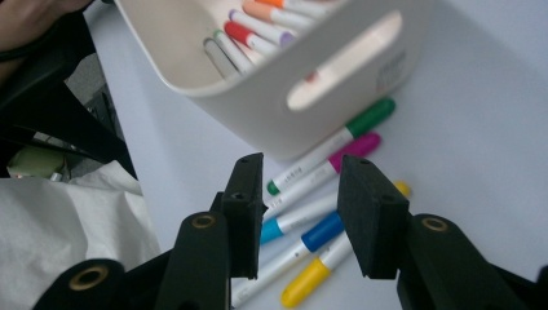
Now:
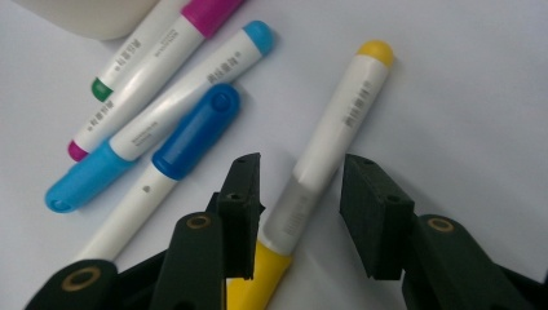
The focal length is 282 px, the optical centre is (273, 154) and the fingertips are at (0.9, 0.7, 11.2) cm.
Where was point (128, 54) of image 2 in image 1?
[293, 174]
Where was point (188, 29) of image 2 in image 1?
[330, 169]
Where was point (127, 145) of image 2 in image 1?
[286, 225]
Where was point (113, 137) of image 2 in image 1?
[278, 219]
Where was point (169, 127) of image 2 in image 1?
[312, 220]
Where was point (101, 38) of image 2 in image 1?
[277, 159]
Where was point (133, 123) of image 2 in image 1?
[291, 213]
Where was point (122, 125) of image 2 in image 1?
[283, 212]
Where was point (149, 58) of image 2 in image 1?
[306, 180]
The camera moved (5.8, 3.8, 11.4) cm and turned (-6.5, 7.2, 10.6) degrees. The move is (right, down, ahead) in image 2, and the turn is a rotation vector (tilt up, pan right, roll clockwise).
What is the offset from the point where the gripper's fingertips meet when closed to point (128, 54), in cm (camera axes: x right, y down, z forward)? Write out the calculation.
Same point in image 1: (293, 174)
Lens distortion: small
Corrected for the turn = (293, 174) rotated by (6.5, -7.2, -10.6) degrees = (258, 141)
Parallax in x = 258 − 128 = 130 px
Pixels from centre = 258 − 273 = -15 px
Depth = (focal length × move right − pixels from centre × move ahead) ÷ parallax = (282 × 5.8 − (-15) × 11.4) ÷ 130 = (1635.6 − (-171)) ÷ 130 = 1806.6 ÷ 130 = 13.9 cm
Right of the camera = (x − centre x) × depth ÷ focal length = (128 − 273) × 13.9 ÷ 282 = -7.1 cm
Down from the camera = (y − centre y) × depth ÷ focal length = (54 − 154) × 13.9 ÷ 282 = -4.9 cm
From the fingertips = (right, down, depth) − fingertips = (-7.1, -4.9, 13.9) − (0.9, 0.7, 11.2) = (-8.0, -5.6, 2.7) cm
Between the fingers? no
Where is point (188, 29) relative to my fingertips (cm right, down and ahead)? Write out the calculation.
Same point in image 1: (330, 169)
Lens distortion: small
Corrected for the turn = (330, 169) rotated by (6.5, -7.2, -10.6) degrees = (293, 130)
Parallax in x = 293 − 188 = 105 px
Pixels from centre = 293 − 273 = 20 px
Depth = (focal length × move right − pixels from centre × move ahead) ÷ parallax = (282 × 5.8 − 20 × 11.4) ÷ 105 = (1635.6 − 228) ÷ 105 = 1407.6 ÷ 105 = 13.4 cm
Right of the camera = (x − centre x) × depth ÷ focal length = (188 − 273) × 13.4 ÷ 282 = -4.0 cm
Down from the camera = (y − centre y) × depth ÷ focal length = (29 − 154) × 13.4 ÷ 282 = -5.9 cm
From the fingertips = (right, down, depth) − fingertips = (-4.0, -5.9, 13.4) − (0.9, 0.7, 11.2) = (-4.9, -6.6, 2.2) cm
Between the fingers? no
